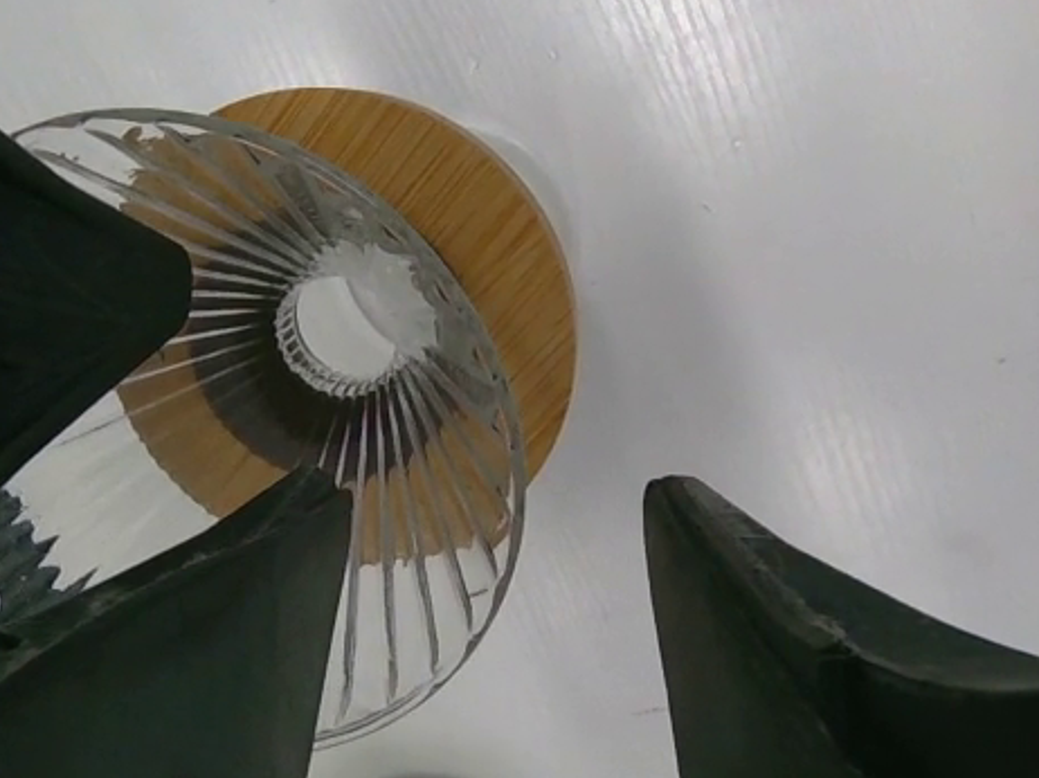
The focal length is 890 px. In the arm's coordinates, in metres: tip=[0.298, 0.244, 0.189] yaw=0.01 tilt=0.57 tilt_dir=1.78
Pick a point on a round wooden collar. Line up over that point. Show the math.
Round wooden collar: pixel (432, 169)
Spot straight below the gripper: (512, 422)
Gap right in the image ≈ -0.016 m
Gap up in the image ≈ 0.047 m
Image right, in the arm's axes = (cos(yaw), sin(yaw)) = (cos(0.01), sin(0.01)) = (1.000, 0.010)
Image up, in the arm's axes = (-sin(yaw), cos(yaw)) = (-0.010, 1.000)
Move = gap right × image right + gap up × image up = -0.016 × (1.000, 0.010) + 0.047 × (-0.010, 1.000) = (-0.016, 0.047) m
New position = tip + move = (0.298, 0.244) + (-0.016, 0.047) = (0.282, 0.291) m
Length of the move = √((-0.016)² + 0.047²) = 0.050 m
Lined up before moving (within 0.02 m)? 0.050 ≥ 0.02, so no
